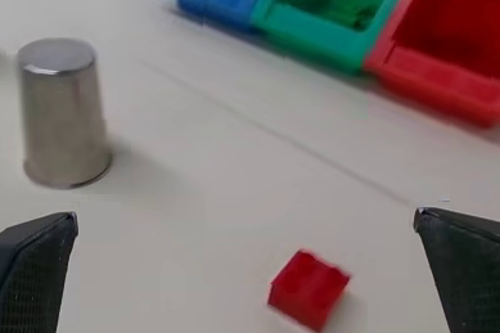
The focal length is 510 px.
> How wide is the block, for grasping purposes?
0.031 metres
